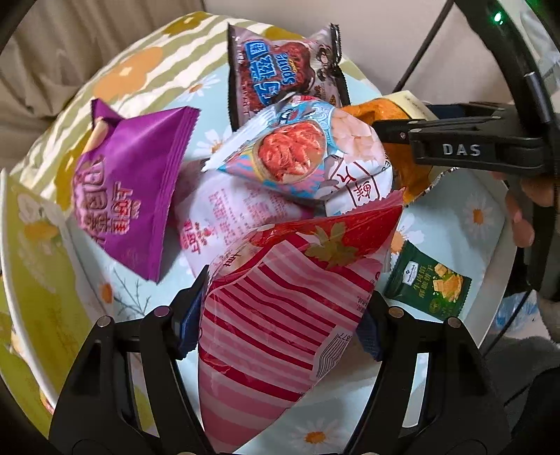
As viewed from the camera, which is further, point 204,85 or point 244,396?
point 204,85

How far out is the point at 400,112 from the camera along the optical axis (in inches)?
5.68

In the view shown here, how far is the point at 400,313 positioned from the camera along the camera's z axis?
68 mm

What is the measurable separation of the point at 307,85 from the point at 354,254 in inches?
5.99

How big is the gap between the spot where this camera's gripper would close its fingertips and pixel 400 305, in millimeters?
117

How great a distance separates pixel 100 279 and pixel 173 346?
187 millimetres

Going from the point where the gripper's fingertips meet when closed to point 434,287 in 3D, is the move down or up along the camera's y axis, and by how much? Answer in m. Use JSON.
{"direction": "down", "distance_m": 0.033}

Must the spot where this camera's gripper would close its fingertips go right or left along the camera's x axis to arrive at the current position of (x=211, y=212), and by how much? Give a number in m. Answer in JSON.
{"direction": "left", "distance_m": 0.048}

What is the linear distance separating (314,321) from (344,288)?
0.015 metres

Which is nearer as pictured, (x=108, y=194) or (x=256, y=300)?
(x=256, y=300)

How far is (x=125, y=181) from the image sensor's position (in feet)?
0.337

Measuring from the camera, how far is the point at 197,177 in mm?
158

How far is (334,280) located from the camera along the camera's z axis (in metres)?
0.067

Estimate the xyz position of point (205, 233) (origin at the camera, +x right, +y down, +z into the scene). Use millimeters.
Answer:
(-54, 15, 152)

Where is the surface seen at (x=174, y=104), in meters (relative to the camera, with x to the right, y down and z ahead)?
(-0.139, -0.144, 0.234)

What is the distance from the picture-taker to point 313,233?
6.8 cm

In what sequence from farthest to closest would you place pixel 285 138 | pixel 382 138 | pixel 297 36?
pixel 297 36 → pixel 382 138 → pixel 285 138

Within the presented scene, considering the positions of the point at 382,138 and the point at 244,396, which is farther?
the point at 382,138

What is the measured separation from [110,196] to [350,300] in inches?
5.41

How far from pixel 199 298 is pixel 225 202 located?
8.0 cm

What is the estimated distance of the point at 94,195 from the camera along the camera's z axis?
0.096 meters

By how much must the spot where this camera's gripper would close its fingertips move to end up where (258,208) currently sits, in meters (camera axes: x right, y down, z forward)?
(-0.014, -0.038, 0.010)

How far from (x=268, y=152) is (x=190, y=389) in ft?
0.678

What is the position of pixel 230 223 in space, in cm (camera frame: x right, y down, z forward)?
(-3.4, 0.6, 14.6)

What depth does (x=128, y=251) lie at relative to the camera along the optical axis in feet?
0.411

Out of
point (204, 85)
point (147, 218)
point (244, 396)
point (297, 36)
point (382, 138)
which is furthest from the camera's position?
point (297, 36)

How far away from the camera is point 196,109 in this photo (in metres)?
0.106
